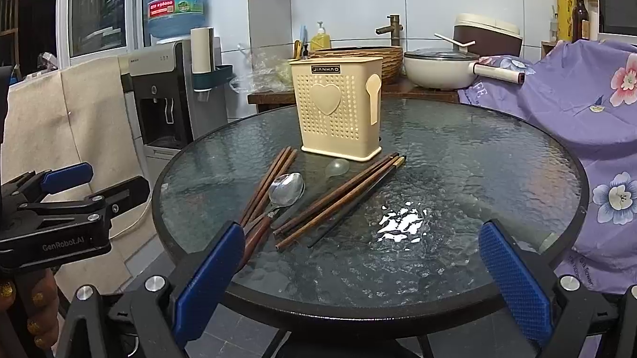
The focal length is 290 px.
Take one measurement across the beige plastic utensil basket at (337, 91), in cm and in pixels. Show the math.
Physical size ≈ 13.7 cm
Opposite edges: (297, 109), (379, 109)
Size in pixels = 379 - 297 = 82 px
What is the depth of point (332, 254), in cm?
25.9
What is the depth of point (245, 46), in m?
1.090
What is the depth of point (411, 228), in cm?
29.2
